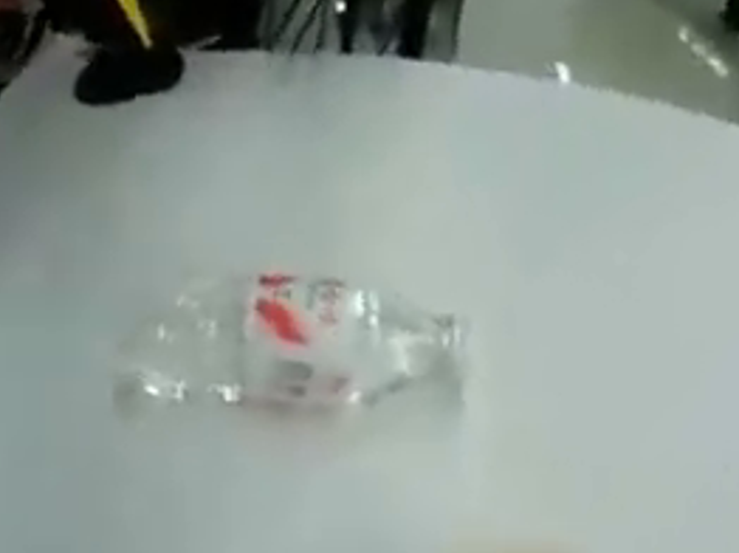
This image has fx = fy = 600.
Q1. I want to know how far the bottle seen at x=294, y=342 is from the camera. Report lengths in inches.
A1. Approximately 10.2 in

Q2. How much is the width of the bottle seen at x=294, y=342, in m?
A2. Approximately 0.062 m

